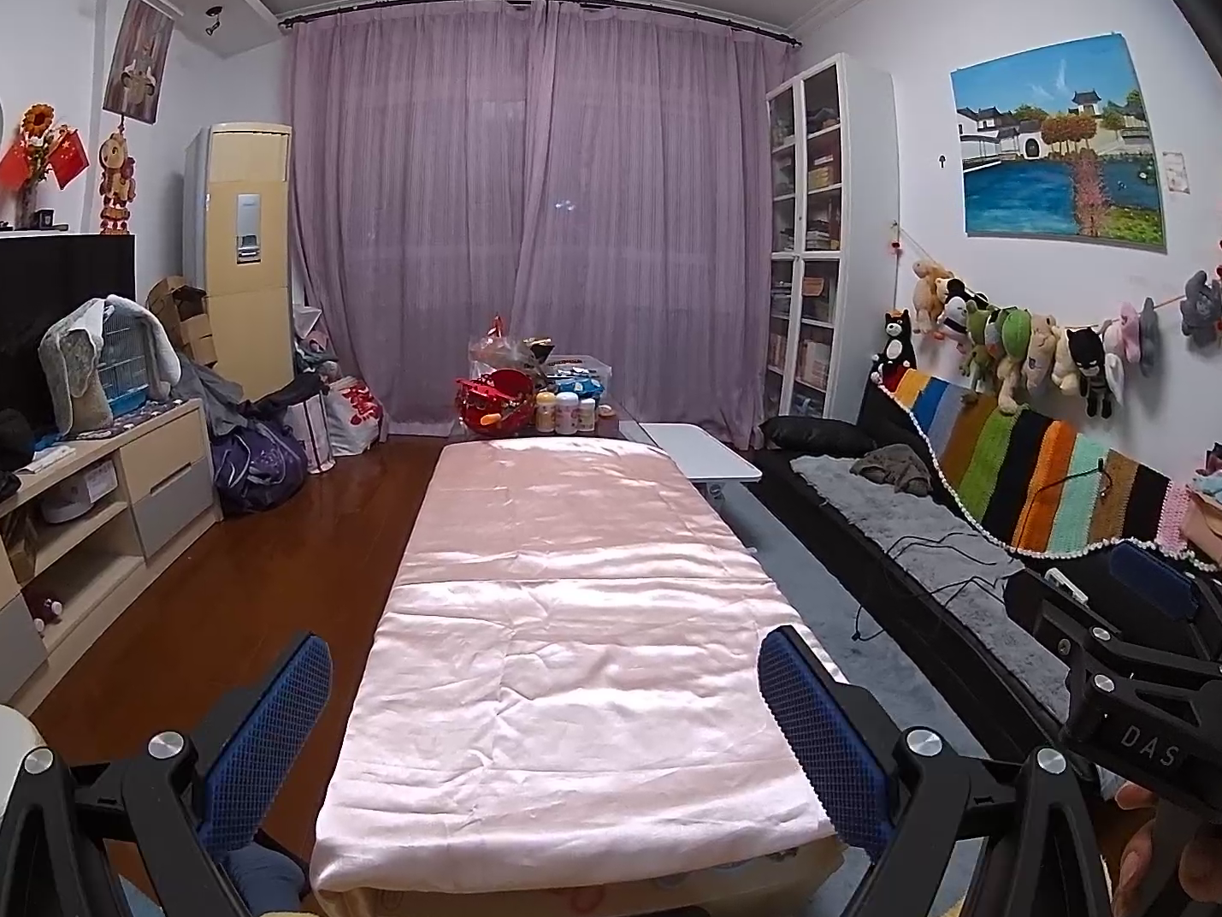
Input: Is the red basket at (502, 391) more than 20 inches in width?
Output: Nope.
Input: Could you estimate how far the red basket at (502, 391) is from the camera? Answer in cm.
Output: Along the camera's viewing axis, the red basket at (502, 391) is 140.2 centimeters out.
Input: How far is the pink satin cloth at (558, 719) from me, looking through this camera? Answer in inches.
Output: The pink satin cloth at (558, 719) has a depth from the camera of 18.5 inches.
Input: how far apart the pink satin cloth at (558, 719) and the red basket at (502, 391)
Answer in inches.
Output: The red basket at (502, 391) lies at a distance from the pink satin cloth at (558, 719) of about 41.5 inches.
